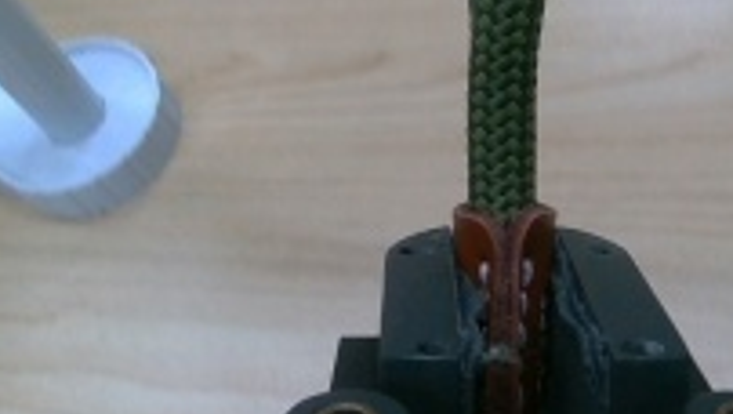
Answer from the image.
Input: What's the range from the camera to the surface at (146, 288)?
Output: Estimated at 23.5 centimeters.
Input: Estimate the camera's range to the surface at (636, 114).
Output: 22.7 centimeters.
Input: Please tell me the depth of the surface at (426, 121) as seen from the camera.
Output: Approximately 24.2 centimeters.
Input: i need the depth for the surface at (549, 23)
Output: The surface at (549, 23) sits about 25.0 centimeters away.
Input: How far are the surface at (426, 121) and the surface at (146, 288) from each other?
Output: Best guess: 9.6 centimeters.
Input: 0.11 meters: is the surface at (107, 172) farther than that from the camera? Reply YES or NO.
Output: YES
